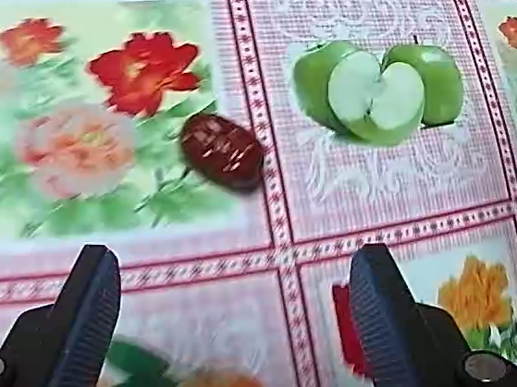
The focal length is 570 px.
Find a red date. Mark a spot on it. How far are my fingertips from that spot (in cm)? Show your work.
Where the fingertips would meet: pixel (233, 260), depth ≈ 13.1 cm
Red date: pixel (217, 145), depth ≈ 19.7 cm
Ahead = object depth - fingertip depth = 19.7 - 13.1 = 6.6 cm
Right of the fingertips ≈ -0.5 cm
Down from the fingertips ≈ -2.3 cm
Distance = √(ahead² + right² + down²) = √(6.6² + (-0.5)² + (-2.3)²) = 7.0 cm
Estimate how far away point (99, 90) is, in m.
0.21
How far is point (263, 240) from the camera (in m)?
0.21
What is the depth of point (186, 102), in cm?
21.8
